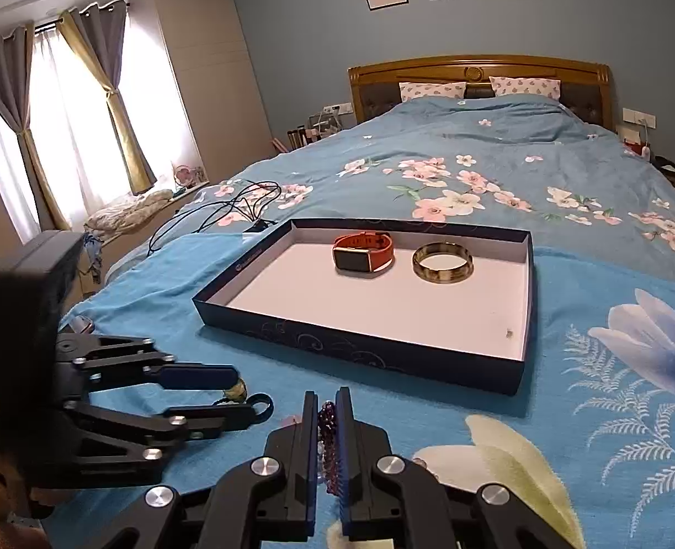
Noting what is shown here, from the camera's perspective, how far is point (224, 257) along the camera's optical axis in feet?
1.456

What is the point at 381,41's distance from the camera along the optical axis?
2.013m

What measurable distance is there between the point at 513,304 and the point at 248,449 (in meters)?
0.240

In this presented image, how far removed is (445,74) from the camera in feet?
6.113

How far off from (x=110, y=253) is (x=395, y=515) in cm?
234.0

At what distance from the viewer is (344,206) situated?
0.670 metres

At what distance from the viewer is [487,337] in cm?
24.0

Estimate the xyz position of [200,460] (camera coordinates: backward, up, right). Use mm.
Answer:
(-191, -124, -93)

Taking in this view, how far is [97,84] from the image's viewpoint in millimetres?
1804

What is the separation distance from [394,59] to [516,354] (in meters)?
2.457

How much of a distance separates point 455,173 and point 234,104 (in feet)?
7.922

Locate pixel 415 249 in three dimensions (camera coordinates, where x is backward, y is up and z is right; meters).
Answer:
(-0.374, 0.029, 0.087)

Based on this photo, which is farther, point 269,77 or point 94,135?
point 269,77

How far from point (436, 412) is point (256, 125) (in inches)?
120.89

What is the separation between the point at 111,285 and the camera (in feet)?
1.574

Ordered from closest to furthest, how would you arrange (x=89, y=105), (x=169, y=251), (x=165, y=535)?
(x=165, y=535) < (x=169, y=251) < (x=89, y=105)

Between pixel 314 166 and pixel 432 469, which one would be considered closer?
pixel 432 469

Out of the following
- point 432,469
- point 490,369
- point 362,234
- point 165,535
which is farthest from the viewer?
point 362,234

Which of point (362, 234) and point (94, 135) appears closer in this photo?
point (362, 234)

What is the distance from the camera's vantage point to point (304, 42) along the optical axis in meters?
2.276

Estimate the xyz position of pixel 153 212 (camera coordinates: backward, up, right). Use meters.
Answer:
(-2.091, 0.463, -1.269)

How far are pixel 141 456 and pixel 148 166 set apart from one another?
2716 millimetres

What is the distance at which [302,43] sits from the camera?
90.03 inches
